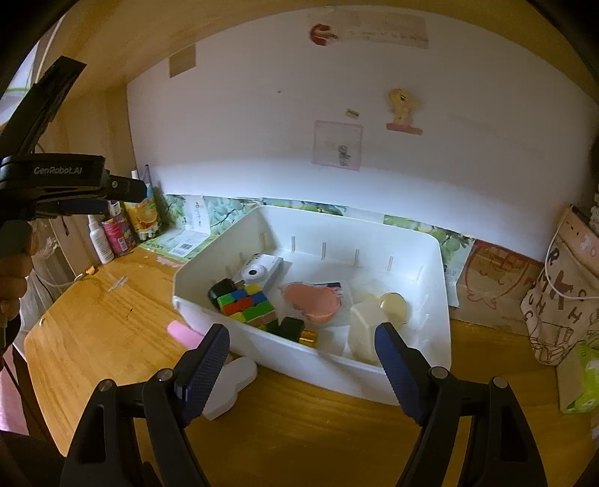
Question: Depth reading at the pink case at (313, 304)?
(A) 26.8cm
(B) 50.9cm
Answer: A

Question: Where along the depth axis is the colour cube at (249, 305), counting from the camera?
(A) 25.6cm
(B) 55.8cm
Answer: A

Question: Camera-to-wooden desk at (112, 318) range?
(A) 83.7cm
(B) 29.4cm
(C) 59.1cm
(D) 41.7cm
Answer: B

Question: Which object has the greater depth, the white bin at (431, 262) or pixel (216, 446)?
(A) pixel (216, 446)
(B) the white bin at (431, 262)
Answer: B

